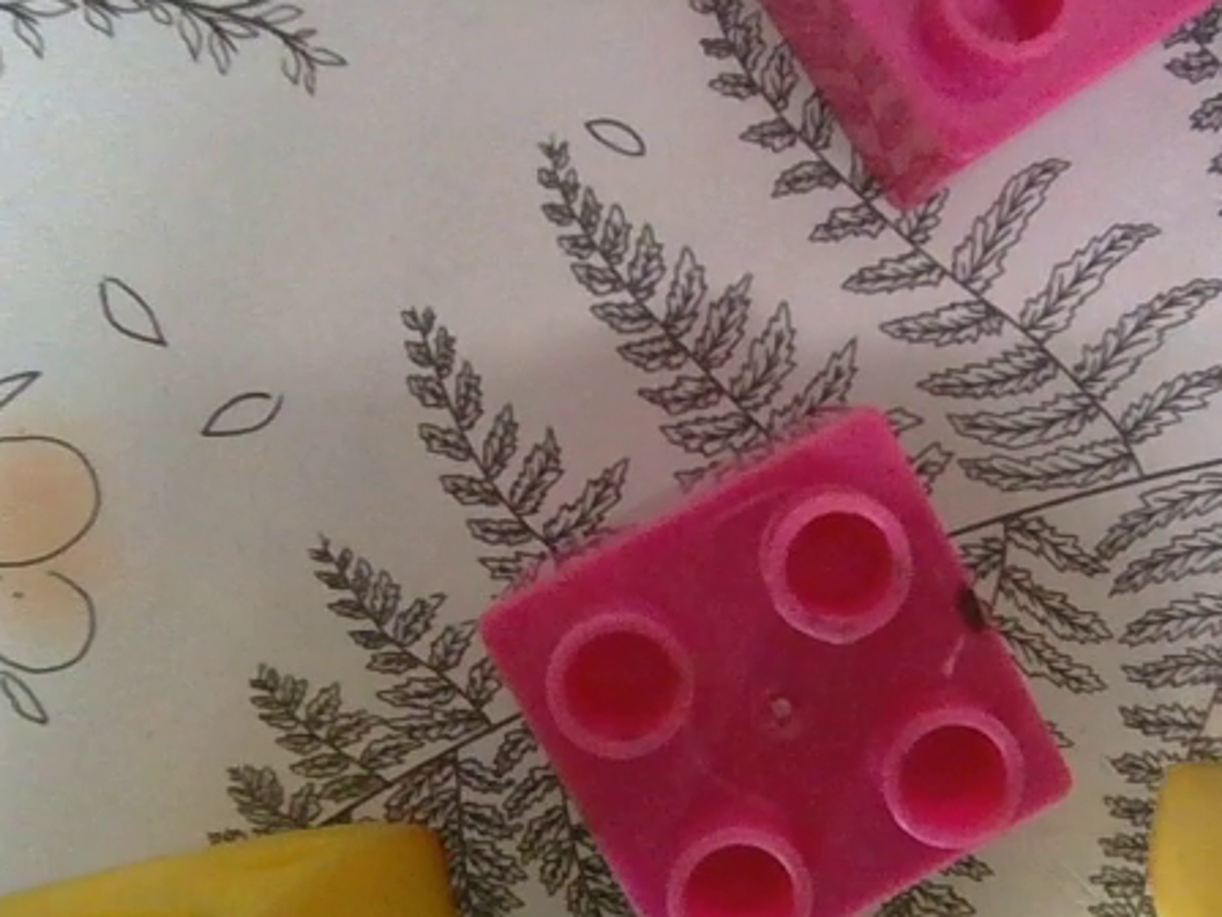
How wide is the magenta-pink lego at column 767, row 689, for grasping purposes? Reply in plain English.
Approximately 3.3 cm.
